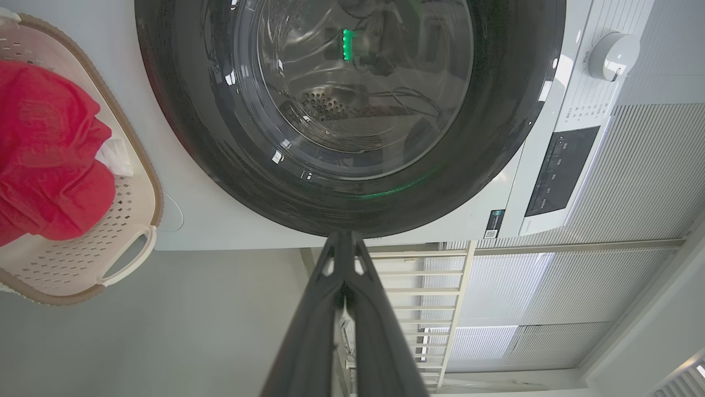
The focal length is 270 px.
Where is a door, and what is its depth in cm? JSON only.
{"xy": [495, 138], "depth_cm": 34.2}
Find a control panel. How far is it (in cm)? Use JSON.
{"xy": [557, 173], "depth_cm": 42.5}
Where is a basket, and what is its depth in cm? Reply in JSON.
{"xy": [138, 182], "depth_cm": 41.6}
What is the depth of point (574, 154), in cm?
40.6
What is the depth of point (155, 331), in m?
0.57
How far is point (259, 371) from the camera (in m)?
1.03
